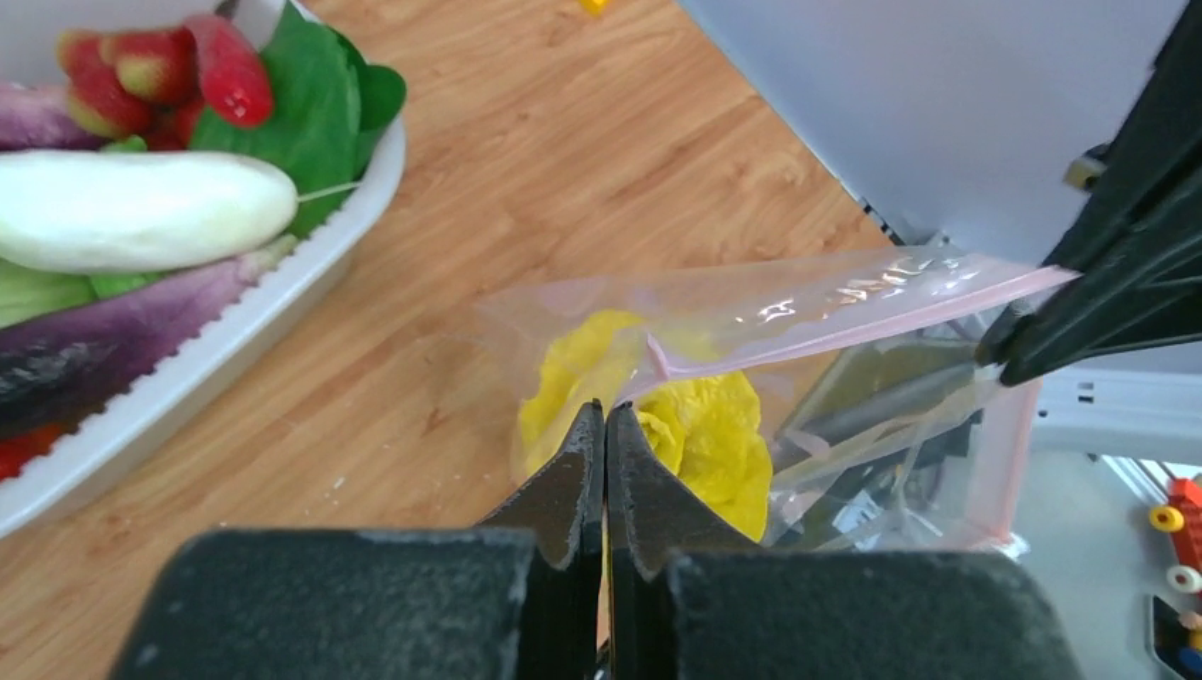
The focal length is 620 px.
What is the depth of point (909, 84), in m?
0.65
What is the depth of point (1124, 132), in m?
0.16
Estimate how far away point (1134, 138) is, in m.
0.15
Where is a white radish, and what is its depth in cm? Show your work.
Location: (107, 213)
Endpoints: (150, 153), (150, 271)
Span in the image = 271 - 153 = 118 px
True span ≈ 5.3 cm
Depth = focal length · true span / span in the image = 620 · 5.3 / 118 = 27.8 cm
